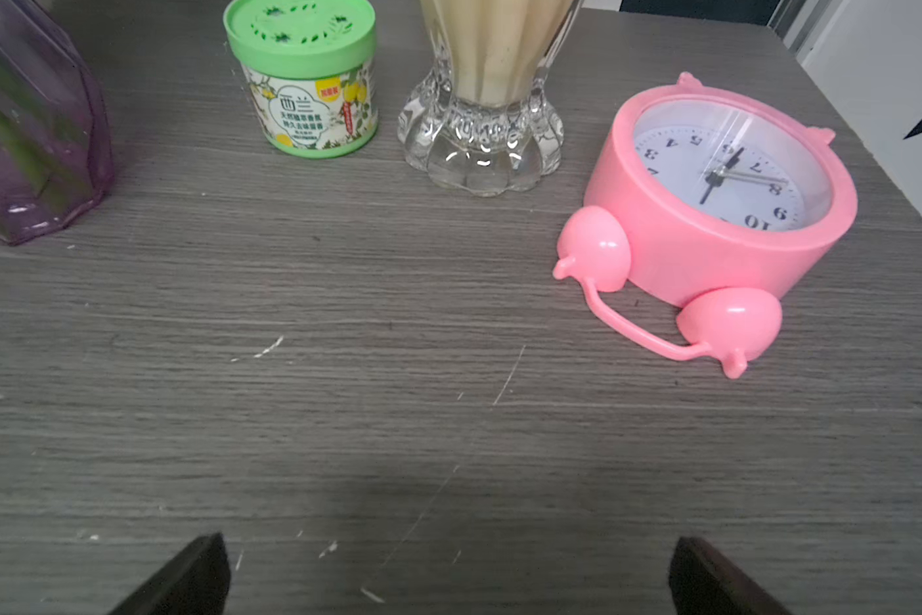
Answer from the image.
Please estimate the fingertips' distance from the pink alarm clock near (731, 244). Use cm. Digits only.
14
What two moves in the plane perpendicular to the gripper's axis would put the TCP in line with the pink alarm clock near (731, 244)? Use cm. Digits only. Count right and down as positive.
[10, -3]
